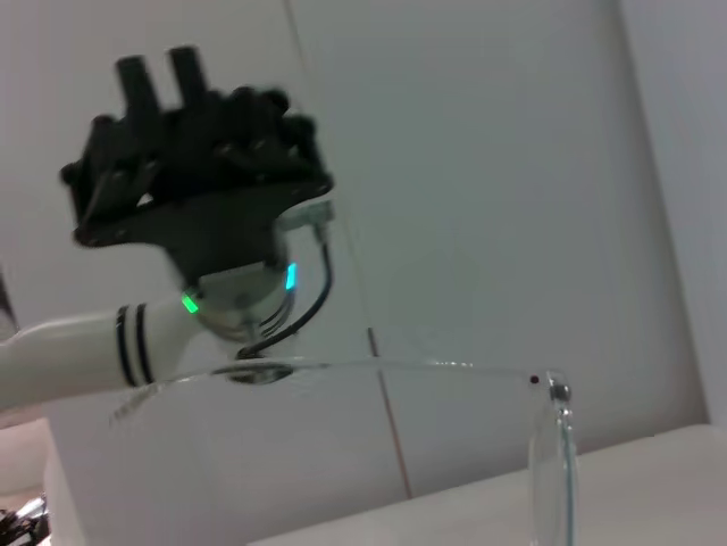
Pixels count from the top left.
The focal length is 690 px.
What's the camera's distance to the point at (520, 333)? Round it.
84 cm.
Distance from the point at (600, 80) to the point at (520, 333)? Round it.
~31 cm
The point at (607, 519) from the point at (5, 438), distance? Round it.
Best guess: 295 cm.
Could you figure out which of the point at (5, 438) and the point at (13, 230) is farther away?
I'd go with the point at (5, 438).
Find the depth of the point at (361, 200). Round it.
I'd estimate 80 cm.
